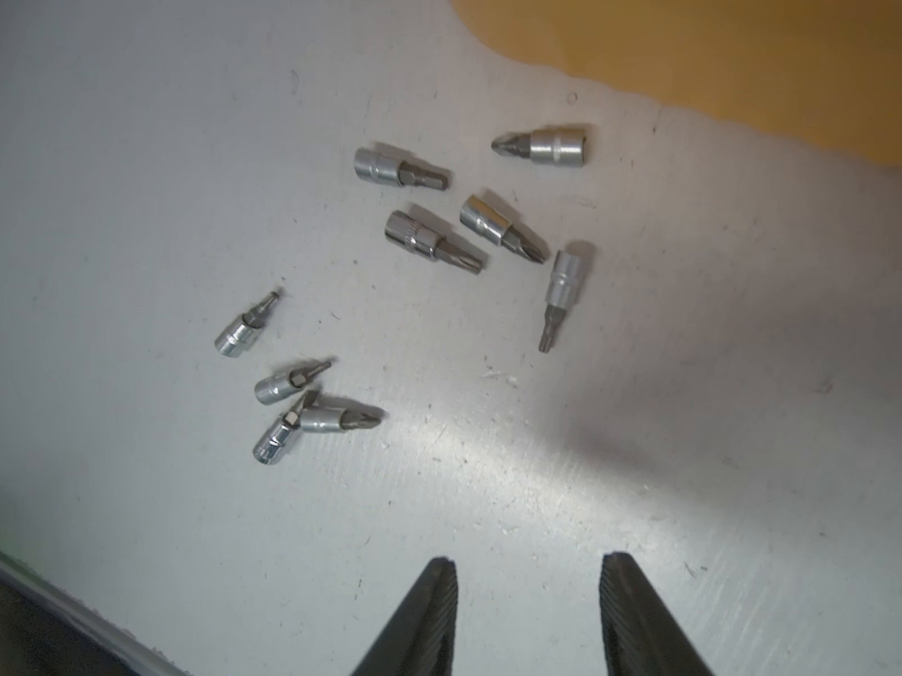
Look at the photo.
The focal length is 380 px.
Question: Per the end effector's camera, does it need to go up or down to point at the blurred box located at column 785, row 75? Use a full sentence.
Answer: To face the blurred box located at column 785, row 75 head-on, the arm should shift in its camera frame up.

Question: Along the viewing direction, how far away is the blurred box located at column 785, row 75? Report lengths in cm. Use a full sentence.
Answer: The z-distance from the camera to the blurred box located at column 785, row 75 is 11.4 centimetres.

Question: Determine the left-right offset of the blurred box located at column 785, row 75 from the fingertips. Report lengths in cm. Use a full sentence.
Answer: Lining my fingers up with the blurred box located at column 785, row 75 takes a sideways move of 8.3 centimetres to the right.

